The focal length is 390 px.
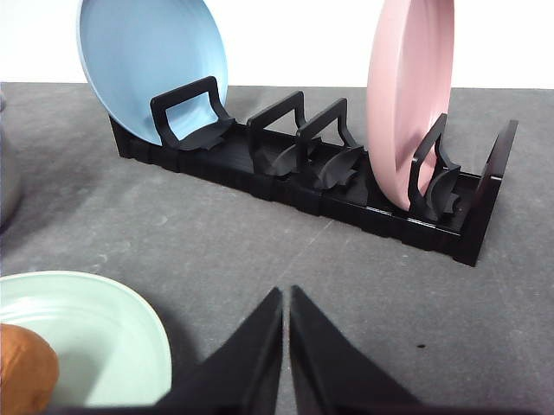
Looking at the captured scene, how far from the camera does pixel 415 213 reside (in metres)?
0.320

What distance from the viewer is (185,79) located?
1.607ft

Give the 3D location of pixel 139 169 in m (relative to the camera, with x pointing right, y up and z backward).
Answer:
(-0.165, 0.042, -0.447)

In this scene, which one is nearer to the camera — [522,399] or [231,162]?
[522,399]

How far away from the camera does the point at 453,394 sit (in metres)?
0.220

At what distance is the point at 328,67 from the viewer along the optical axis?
682mm

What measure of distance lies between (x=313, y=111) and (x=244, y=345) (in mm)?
538

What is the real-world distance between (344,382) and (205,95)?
461 millimetres

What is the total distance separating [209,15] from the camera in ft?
1.619

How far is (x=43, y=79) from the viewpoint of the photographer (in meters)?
0.748

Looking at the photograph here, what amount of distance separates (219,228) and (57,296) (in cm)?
13.4

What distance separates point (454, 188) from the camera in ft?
1.279

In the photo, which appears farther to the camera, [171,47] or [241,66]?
[241,66]

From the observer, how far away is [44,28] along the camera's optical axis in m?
0.698

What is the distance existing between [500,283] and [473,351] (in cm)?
7.2

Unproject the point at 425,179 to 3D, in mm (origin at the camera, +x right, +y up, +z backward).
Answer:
(133, 26, -371)

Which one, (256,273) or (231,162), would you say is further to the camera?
(231,162)
